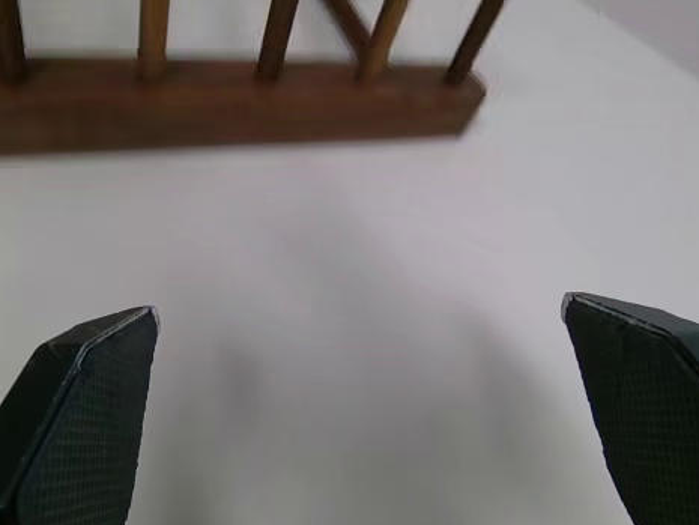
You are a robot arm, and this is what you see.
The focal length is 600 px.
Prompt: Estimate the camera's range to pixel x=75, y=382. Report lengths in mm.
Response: 67 millimeters

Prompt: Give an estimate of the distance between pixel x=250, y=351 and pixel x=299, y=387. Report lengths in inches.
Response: 0.6 inches

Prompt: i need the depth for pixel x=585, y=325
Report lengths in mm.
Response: 100 millimeters

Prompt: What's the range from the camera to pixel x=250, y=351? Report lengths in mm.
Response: 143 millimeters

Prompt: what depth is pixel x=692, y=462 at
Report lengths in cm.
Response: 7.2 centimeters

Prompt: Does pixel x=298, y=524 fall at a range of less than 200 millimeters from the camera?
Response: Yep

